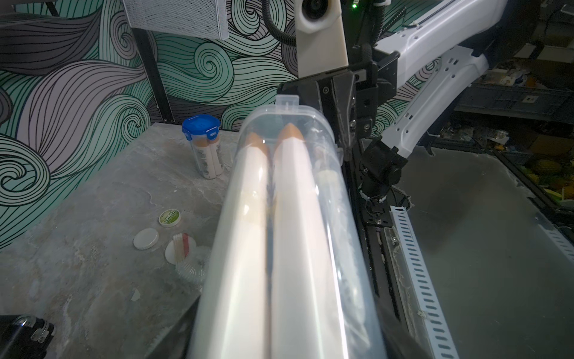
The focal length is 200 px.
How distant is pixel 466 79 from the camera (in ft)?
1.14

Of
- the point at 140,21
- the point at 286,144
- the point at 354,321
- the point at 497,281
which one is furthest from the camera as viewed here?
the point at 140,21

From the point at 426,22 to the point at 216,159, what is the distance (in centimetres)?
48.7

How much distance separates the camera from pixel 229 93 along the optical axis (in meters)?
0.76

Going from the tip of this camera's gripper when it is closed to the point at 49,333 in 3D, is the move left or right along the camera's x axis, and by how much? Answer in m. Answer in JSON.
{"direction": "left", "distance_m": 0.344}

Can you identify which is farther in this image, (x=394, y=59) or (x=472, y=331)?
(x=472, y=331)

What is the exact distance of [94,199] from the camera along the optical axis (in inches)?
19.80

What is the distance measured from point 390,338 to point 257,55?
76.2cm

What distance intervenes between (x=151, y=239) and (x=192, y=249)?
9.4 centimetres

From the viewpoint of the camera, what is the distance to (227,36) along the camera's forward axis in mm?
595

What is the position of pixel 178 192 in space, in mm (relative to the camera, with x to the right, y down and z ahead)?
(-278, 24, 534)

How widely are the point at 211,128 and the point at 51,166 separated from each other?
38.3 cm

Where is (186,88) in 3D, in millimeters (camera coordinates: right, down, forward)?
(-365, -336, 764)

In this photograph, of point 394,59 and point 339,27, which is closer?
point 339,27

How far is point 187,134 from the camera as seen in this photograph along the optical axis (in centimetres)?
47.9

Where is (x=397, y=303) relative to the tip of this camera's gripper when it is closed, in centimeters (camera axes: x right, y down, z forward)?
(20.7, 15.3, 26.7)

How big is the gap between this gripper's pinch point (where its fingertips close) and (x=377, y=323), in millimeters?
42

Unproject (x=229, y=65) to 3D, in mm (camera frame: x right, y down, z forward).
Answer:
(-187, -384, 698)

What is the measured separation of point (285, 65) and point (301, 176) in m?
0.69

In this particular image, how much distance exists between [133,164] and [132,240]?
0.27m

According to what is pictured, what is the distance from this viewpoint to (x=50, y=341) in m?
0.30

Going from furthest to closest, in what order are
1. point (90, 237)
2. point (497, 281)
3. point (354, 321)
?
1. point (90, 237)
2. point (497, 281)
3. point (354, 321)

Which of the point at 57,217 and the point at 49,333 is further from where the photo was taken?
the point at 57,217

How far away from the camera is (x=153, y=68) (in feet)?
2.34

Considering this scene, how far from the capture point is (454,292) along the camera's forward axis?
1.244 feet

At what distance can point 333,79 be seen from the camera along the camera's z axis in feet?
0.58

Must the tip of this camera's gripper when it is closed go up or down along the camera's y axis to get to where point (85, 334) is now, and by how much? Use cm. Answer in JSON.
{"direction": "down", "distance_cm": 17.4}
